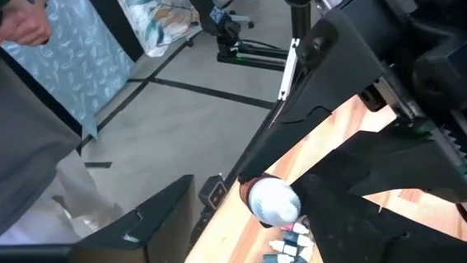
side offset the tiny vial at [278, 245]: 7.2 centimeters to the right
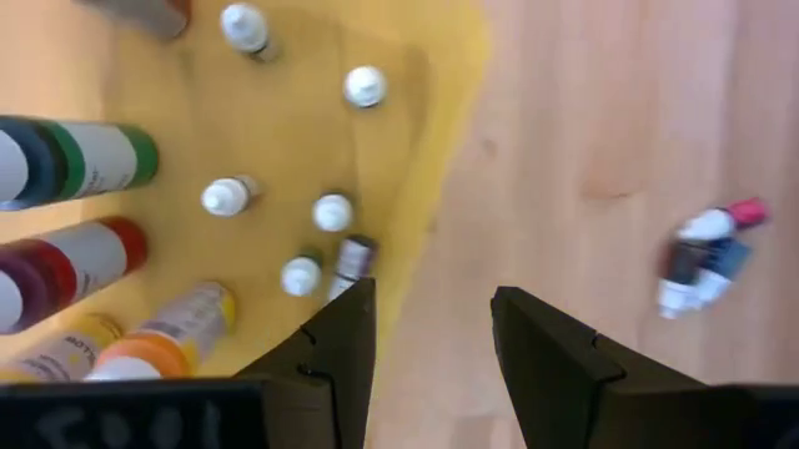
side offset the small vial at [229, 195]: 9.1 centimeters to the left
